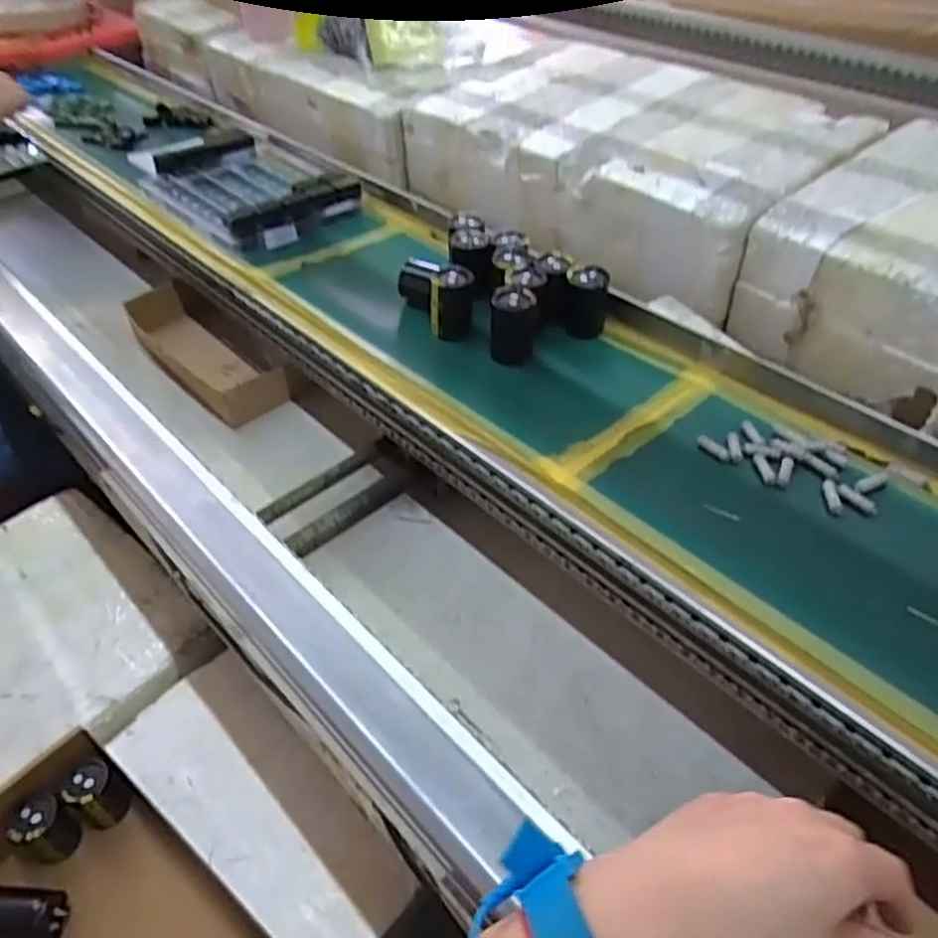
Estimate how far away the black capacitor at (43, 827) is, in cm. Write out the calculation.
Edges: (20, 802), (66, 859)
Physical span ≈ 5.4 cm
Apparent span = √((66 - 20)² + (859 - 802)²) = 73 px
Focal length ≈ 750 px
Depth = focal length × physical span / apparent span = 750 × 5.4 / 73 = 55.5 cm
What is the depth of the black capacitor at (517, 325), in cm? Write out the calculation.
Edges: (514, 284), (513, 366)
Physical span ≈ 6.6 cm
Apparent span = √((514 - 513)² + (366 - 284)²) = 82 px
Depth = focal length × physical span / apparent span = 750 × 6.6 / 82 = 60.4 cm
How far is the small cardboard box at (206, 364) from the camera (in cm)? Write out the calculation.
Edges: (134, 297), (272, 410)
Physical span ≈ 19.0 cm
Apparent span = √((272 - 134)² + (410 - 297)²) = 178 px
Depth = focal length × physical span / apparent span = 750 × 19.0 / 178 = 80.1 cm
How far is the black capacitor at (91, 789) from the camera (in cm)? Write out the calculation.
Edges: (71, 770), (125, 816)
Physical span ≈ 5.4 cm
Apparent span = √((125 - 71)² + (816 - 770)²) = 71 px
Depth = focal length × physical span / apparent span = 750 × 5.4 / 71 = 57.0 cm
